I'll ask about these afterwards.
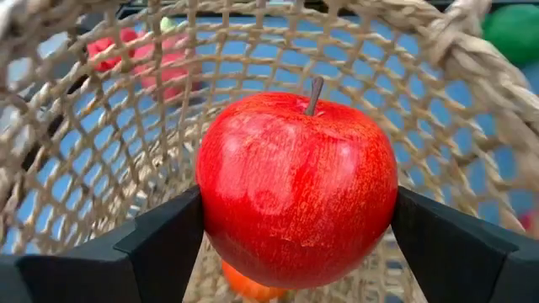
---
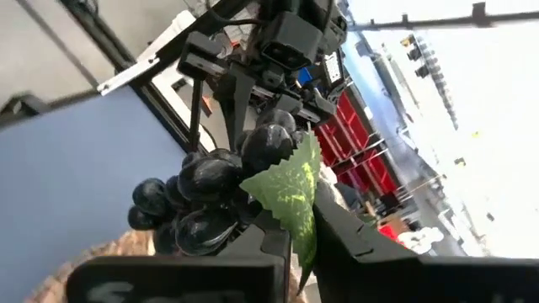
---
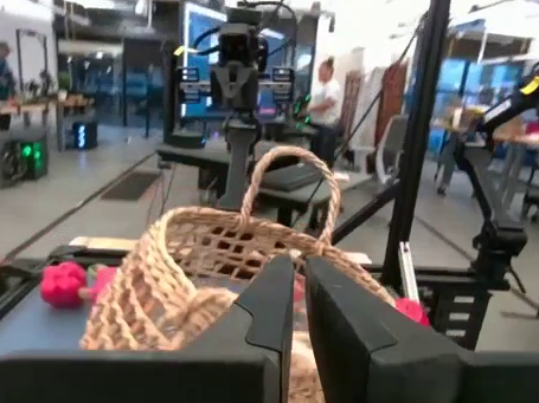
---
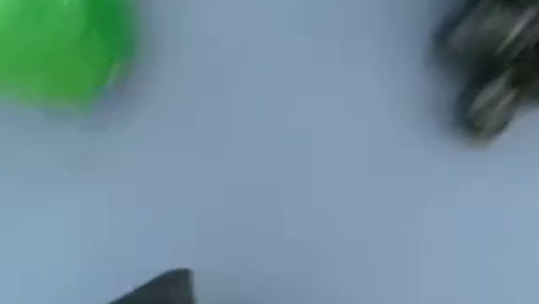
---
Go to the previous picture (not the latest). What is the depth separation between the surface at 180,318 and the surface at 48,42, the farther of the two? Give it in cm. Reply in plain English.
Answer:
Taking the surface at 180,318 as the reference, the surface at 48,42 is farther away by 466 cm.
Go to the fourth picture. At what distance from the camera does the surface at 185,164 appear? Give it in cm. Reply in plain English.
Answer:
The surface at 185,164 has a depth from the camera of 18 cm.
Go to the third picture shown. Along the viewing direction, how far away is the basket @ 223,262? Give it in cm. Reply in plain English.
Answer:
Measured from the camera, the basket @ 223,262 is 54 cm away.
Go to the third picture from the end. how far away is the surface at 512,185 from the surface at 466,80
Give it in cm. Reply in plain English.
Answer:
The surface at 466,80 and the surface at 512,185 are 163 cm apart.
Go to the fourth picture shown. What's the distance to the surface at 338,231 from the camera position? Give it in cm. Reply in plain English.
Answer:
The distance between the lens and the surface at 338,231 is 19 cm.
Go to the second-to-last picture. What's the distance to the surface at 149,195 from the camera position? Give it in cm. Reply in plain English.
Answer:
Seen from the camera, the surface at 149,195 lies at a depth of 446 cm.
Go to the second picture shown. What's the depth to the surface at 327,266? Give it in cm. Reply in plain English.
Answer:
From the lens, the surface at 327,266 is about 8 cm away.
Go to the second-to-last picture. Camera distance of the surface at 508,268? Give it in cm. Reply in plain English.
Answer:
The distance from the camera to the surface at 508,268 comes out to 90 cm.
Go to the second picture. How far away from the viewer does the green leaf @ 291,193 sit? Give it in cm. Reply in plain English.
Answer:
From the lens, the green leaf @ 291,193 is about 8 cm away.
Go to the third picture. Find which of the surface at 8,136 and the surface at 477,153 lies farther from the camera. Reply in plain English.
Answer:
Measured from the camera, the farther of the surface at 8,136 and the surface at 477,153 is the surface at 8,136.
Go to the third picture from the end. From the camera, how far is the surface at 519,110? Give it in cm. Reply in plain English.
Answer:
The depth of the surface at 519,110 is 315 cm.
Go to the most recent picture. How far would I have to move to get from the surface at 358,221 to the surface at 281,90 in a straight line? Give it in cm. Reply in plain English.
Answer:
The vector from the surface at 358,221 to the surface at 281,90 has a length of 5 cm.
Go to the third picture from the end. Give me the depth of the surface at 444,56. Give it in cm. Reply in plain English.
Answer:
The surface at 444,56 is at a depth of 371 cm.
